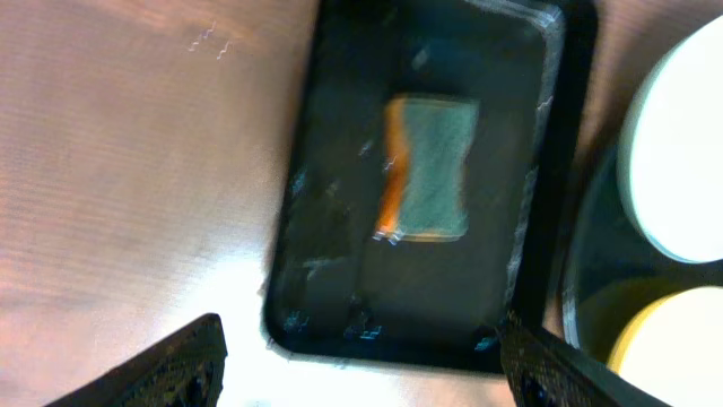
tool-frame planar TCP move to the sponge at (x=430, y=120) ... 4.3 centimetres to the right, 1.7 centimetres up
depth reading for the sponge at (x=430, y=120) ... 23.3 centimetres
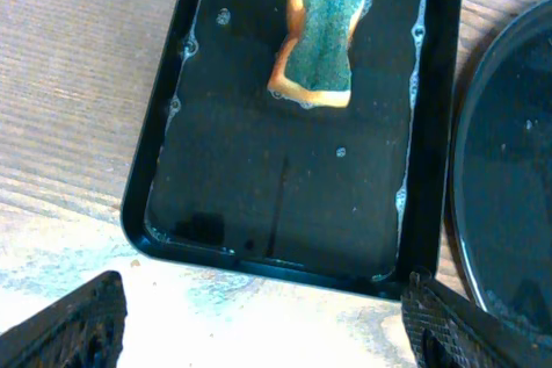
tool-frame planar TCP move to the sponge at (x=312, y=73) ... 3.1 centimetres to the right, 1.5 centimetres up
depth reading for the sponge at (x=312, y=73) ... 24.4 centimetres
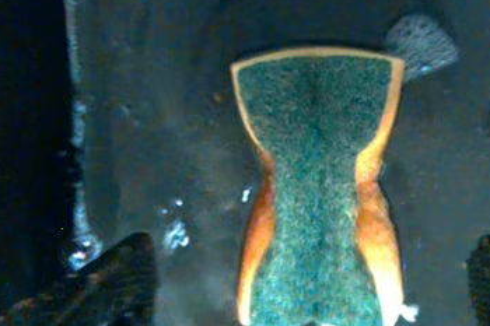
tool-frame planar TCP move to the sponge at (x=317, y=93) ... 0.2 centimetres to the right, 1.5 centimetres up
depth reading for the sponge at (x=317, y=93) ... 13.4 centimetres
